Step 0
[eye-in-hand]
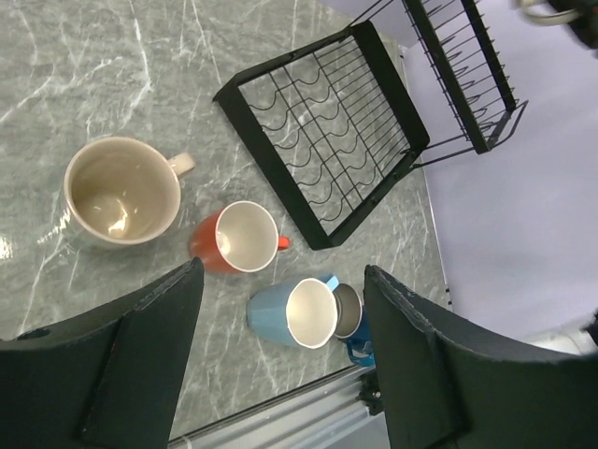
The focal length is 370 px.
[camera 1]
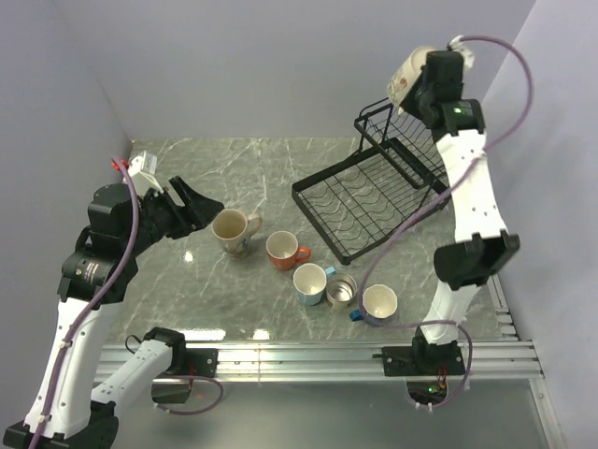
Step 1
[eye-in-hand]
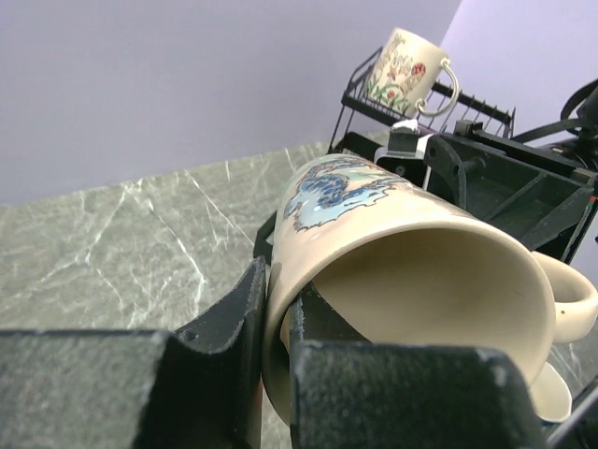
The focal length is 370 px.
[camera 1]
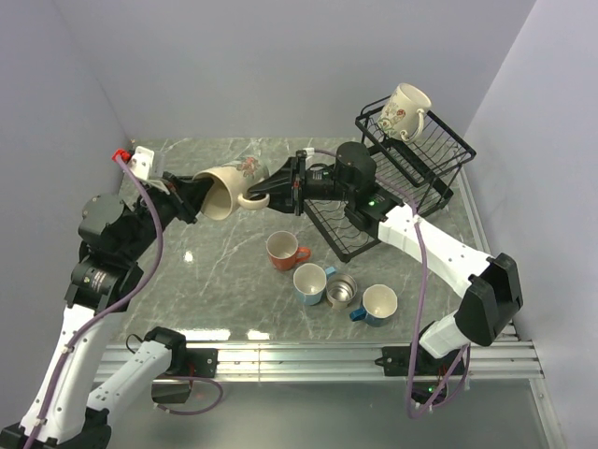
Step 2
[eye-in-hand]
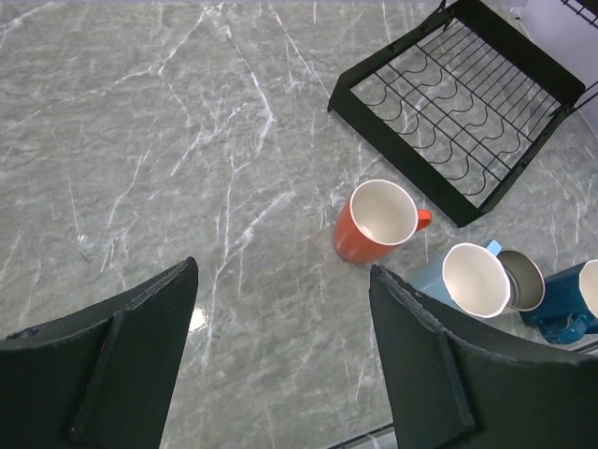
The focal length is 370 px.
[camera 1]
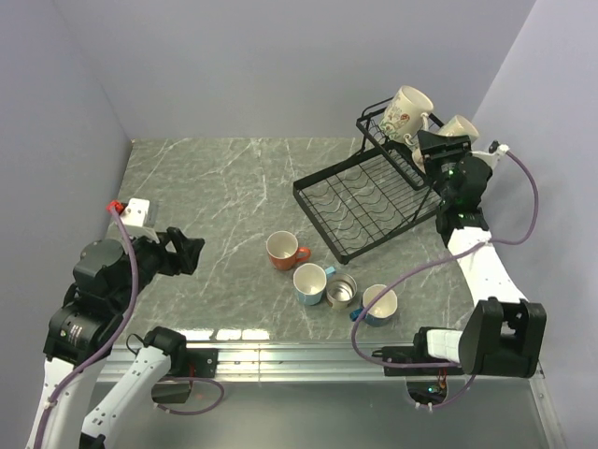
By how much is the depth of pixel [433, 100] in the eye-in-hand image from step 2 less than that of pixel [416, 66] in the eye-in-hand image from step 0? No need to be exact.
31 centimeters
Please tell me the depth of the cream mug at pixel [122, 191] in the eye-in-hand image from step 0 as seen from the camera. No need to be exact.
41 centimeters
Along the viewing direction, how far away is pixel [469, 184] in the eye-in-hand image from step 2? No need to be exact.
57 centimeters
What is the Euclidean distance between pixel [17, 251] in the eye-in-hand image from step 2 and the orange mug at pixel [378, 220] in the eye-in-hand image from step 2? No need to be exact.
43 centimeters
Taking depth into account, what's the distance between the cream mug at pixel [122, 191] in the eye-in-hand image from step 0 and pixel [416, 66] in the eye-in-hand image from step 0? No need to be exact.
82 centimeters
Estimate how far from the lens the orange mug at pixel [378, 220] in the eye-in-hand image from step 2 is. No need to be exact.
48 centimeters
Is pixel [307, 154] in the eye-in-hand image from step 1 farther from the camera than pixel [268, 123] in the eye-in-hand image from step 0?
Yes
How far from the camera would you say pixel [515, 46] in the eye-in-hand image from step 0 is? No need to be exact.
76 centimeters
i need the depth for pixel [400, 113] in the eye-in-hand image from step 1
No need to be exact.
59 centimeters
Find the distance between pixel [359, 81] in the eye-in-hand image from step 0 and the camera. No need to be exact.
75 centimeters
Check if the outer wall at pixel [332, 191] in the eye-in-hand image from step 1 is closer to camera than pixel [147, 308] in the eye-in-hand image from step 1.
Yes
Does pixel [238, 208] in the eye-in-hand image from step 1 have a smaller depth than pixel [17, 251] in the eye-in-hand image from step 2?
No
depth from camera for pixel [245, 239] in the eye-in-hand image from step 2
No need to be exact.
48 centimeters
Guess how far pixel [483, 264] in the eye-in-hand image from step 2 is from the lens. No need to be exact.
41 centimeters
